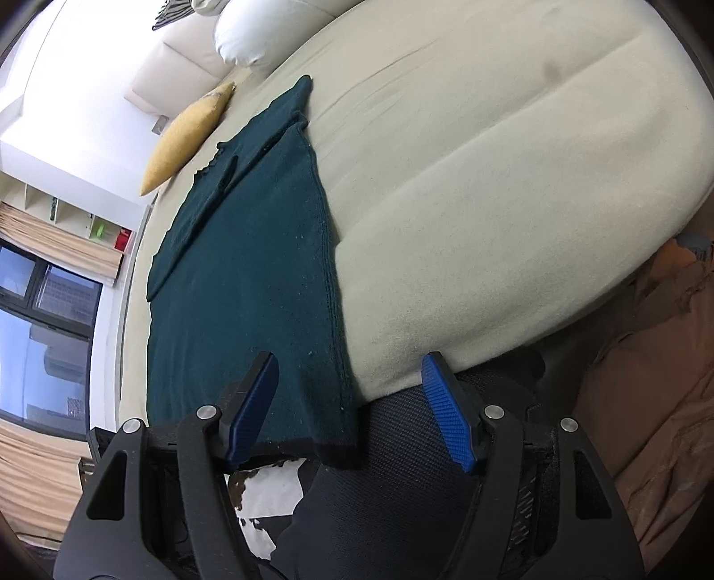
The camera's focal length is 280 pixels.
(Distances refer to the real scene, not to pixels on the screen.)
The point at (225, 238) and the point at (156, 215) are 81.1 centimetres apart.
The point at (162, 249) is at a depth of 53.8 centimetres.
In terms of distance to the camera, between the point at (386, 308) and the point at (225, 238) the larger belongs to the point at (225, 238).
The real-world distance between the point at (130, 353) and the point at (386, 308) is approximately 80.9 centimetres.
